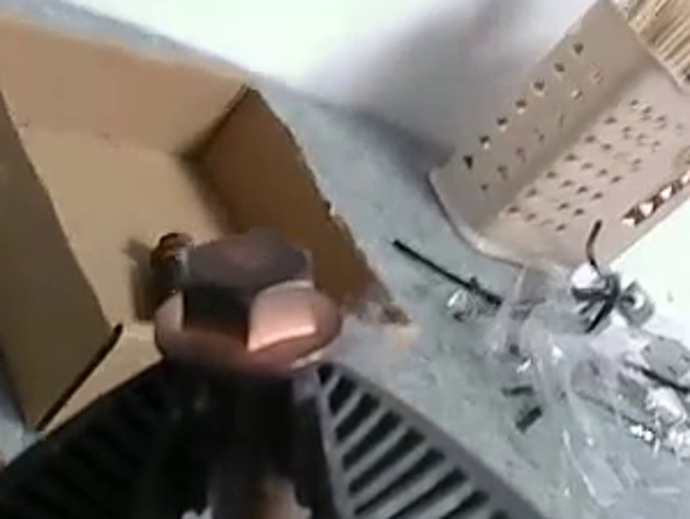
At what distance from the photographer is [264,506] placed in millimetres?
125

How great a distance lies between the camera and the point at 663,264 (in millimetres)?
1005

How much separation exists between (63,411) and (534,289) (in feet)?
1.129

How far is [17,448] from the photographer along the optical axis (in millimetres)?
307

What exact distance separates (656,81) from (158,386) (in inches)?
20.67

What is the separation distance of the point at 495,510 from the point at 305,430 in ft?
0.088

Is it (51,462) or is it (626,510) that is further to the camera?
(626,510)

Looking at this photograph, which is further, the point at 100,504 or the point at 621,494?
the point at 621,494

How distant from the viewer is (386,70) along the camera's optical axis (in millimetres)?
670

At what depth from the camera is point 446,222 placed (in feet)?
2.159

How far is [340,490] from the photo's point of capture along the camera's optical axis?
0.331 ft

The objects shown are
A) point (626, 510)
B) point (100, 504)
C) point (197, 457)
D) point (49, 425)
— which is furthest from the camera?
point (626, 510)

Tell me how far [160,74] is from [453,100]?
32.6 cm

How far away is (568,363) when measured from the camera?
0.573 meters

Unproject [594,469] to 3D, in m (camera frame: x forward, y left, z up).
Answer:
(0.546, -0.127, -0.107)

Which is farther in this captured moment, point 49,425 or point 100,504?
point 49,425

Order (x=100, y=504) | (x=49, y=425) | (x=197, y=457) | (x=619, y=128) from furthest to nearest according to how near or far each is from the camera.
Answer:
(x=619, y=128), (x=49, y=425), (x=197, y=457), (x=100, y=504)

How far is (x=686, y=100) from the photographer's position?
2.009 feet

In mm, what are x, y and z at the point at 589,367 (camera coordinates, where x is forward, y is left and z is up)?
(590, -135, -60)

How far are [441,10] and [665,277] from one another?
479 mm

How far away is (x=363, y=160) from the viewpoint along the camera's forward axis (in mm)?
645

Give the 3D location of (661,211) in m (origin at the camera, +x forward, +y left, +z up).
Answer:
(0.694, -0.206, 0.032)

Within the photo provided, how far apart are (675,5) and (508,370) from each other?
9.74 inches
